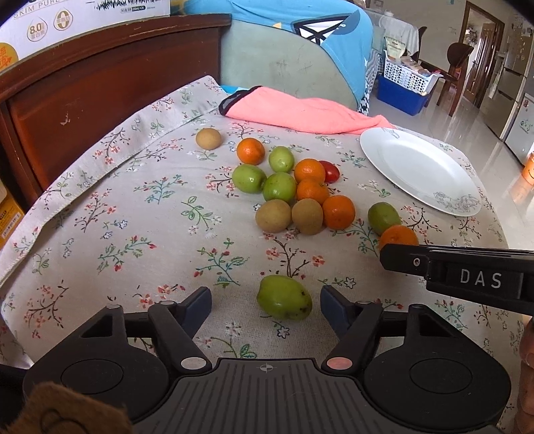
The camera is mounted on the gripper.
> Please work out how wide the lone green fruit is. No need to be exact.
4 cm
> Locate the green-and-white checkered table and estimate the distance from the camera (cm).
green-and-white checkered table not visible
